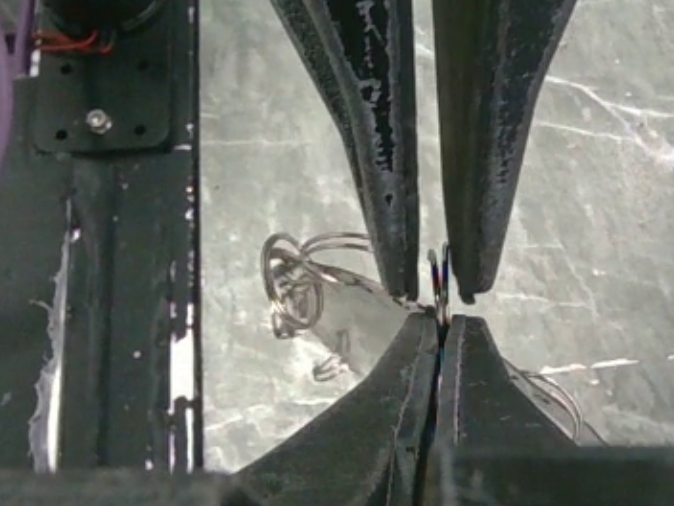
* **measured depth of the point at x=540, y=250:** 43 centimeters
* **depth of the point at x=171, y=457:** 41 centimeters
* **the point at x=92, y=137 camera distance:** 47 centimeters
* **depth to the point at x=270, y=150:** 46 centimeters
* **distance from camera to the point at x=556, y=183:** 45 centimeters
* **the point at x=667, y=244 camera distance:** 43 centimeters
* **the point at x=464, y=382 distance from lens:** 11 centimeters
* **Euclidean distance the point at x=270, y=150 to the point at x=92, y=137:** 9 centimeters
